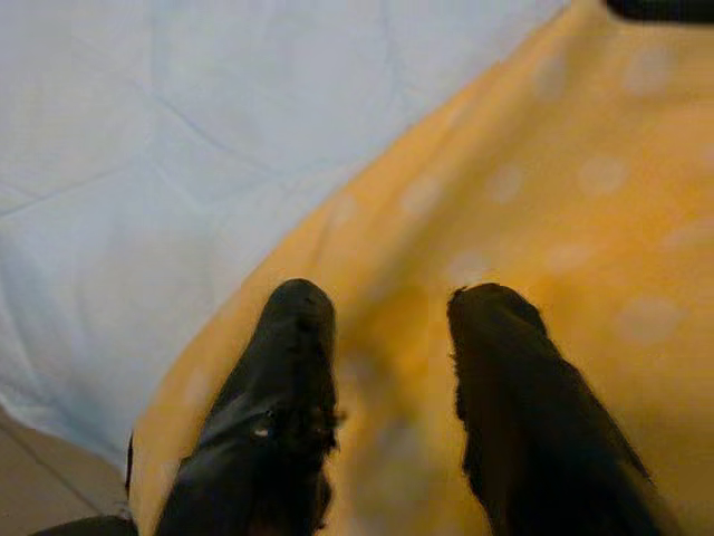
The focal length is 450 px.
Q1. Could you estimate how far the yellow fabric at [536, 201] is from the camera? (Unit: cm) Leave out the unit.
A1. 12.2

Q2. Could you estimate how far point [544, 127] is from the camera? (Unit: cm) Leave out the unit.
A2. 12.5

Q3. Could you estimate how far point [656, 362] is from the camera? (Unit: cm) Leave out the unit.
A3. 9.7

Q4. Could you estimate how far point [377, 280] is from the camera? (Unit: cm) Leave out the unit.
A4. 12.3

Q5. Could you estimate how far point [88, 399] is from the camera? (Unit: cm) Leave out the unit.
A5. 16.6

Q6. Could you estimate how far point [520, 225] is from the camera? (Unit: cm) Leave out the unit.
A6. 12.1

